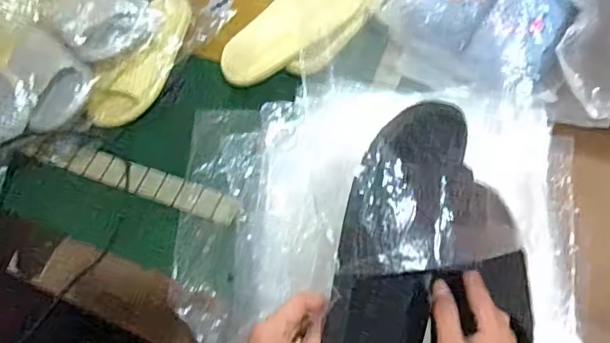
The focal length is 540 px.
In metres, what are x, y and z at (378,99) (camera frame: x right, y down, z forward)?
(0.098, -0.097, 0.698)

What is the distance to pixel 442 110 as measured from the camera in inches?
18.14

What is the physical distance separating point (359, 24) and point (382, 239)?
0.45m

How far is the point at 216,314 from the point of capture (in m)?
0.66

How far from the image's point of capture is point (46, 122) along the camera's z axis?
73.0cm

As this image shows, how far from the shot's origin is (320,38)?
785mm

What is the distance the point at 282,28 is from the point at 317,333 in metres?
0.47

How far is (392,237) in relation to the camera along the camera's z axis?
0.44 m

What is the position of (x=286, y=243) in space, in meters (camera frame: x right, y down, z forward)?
(-0.020, 0.081, 0.648)

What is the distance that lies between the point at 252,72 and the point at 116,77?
7.53 inches

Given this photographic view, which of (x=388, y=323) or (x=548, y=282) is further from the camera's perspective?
(x=548, y=282)

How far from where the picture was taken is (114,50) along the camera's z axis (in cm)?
70.8

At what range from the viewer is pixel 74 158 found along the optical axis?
2.631 feet

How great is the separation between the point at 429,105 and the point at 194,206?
0.40 metres

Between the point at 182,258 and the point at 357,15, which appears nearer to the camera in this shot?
the point at 182,258

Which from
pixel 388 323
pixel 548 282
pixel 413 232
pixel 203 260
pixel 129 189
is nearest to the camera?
pixel 413 232

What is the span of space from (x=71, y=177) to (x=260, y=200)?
1.019ft

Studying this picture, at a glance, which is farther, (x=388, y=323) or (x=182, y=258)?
(x=182, y=258)

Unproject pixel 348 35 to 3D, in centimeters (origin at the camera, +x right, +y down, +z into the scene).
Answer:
(6.8, -21.0, 79.8)

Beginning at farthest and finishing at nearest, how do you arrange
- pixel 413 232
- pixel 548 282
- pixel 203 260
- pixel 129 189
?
1. pixel 129 189
2. pixel 203 260
3. pixel 548 282
4. pixel 413 232

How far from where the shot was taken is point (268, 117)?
2.367 feet

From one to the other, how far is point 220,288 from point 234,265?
1.21 inches

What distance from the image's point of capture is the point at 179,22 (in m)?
0.82
